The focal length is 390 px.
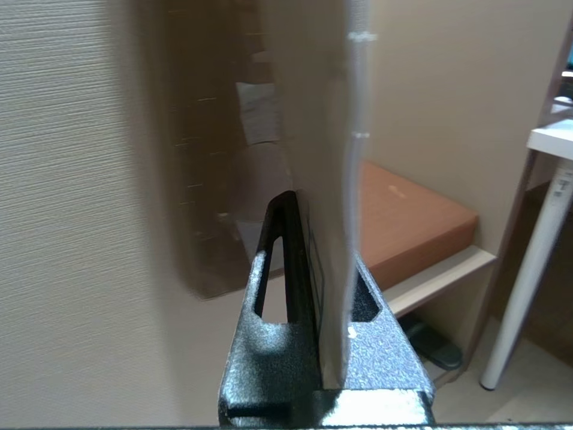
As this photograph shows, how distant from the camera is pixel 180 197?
0.479 feet

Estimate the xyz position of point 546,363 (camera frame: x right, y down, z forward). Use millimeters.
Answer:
(723, 414, 1101)

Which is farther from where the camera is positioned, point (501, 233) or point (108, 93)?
point (501, 233)

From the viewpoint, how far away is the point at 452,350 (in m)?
1.024

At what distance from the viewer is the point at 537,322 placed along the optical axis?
122.5 centimetres

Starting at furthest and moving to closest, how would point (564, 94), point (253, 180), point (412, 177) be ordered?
point (412, 177), point (564, 94), point (253, 180)

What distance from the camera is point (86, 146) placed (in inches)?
5.23

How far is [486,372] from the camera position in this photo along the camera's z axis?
1.017 metres

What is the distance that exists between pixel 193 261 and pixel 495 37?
2.608 feet

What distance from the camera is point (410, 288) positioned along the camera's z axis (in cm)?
77.6

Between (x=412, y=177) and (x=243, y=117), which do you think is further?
(x=412, y=177)

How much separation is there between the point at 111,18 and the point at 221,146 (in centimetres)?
5.3

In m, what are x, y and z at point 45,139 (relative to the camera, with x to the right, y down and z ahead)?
(-0.081, -0.025, 0.126)

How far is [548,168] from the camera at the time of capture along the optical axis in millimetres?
772

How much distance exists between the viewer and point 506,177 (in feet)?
2.619

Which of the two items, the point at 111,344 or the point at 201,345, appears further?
the point at 201,345

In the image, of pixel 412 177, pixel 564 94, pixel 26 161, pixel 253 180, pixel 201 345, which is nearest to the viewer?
pixel 26 161

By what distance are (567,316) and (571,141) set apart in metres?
0.827

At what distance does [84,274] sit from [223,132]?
8.0 centimetres

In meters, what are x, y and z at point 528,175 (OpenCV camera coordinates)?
(0.474, -0.077, 0.783)

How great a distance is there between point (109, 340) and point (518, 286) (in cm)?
91.8

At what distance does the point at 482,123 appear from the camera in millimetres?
806

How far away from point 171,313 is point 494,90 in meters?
0.794
